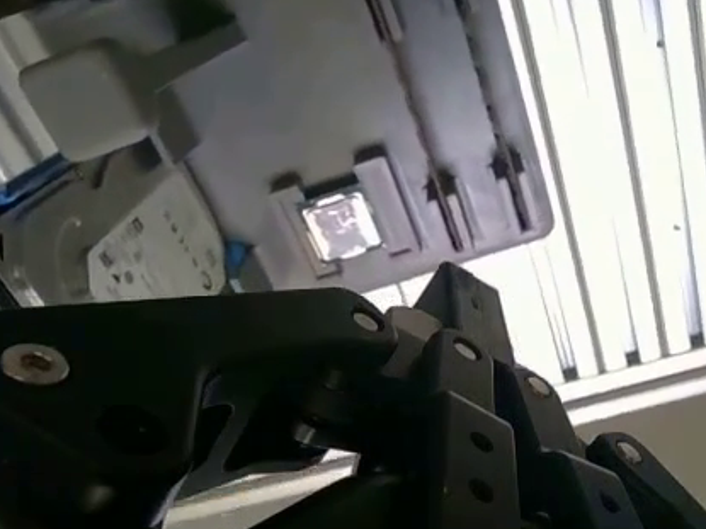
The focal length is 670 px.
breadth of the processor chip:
36 mm
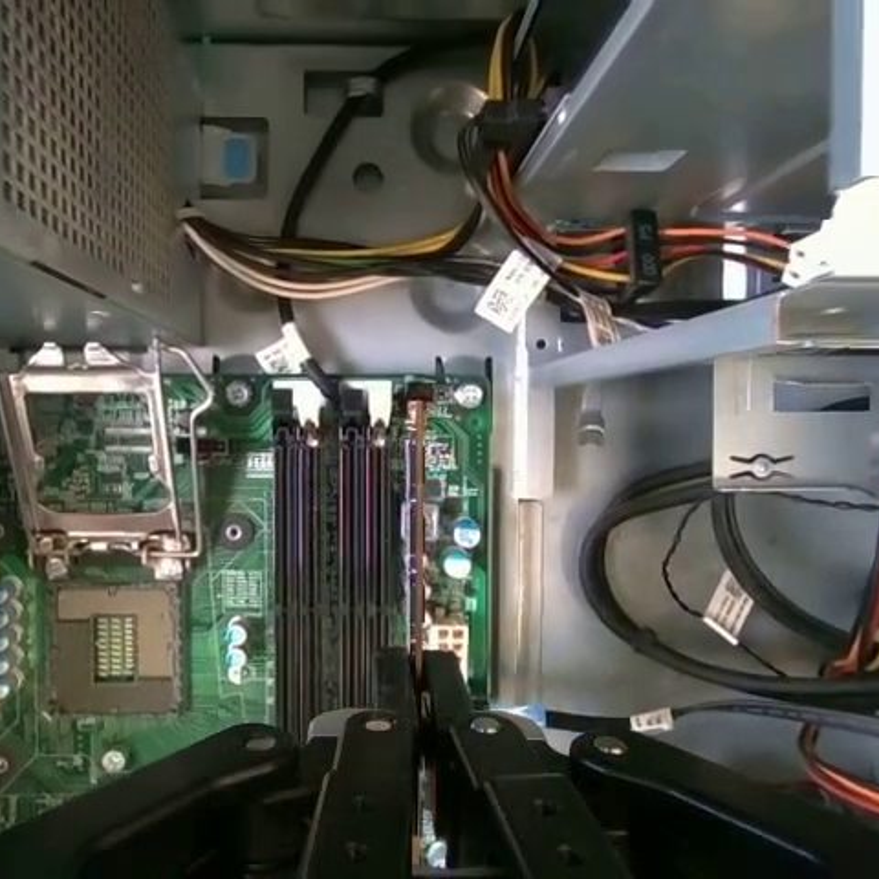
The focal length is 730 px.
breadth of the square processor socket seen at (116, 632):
39 mm
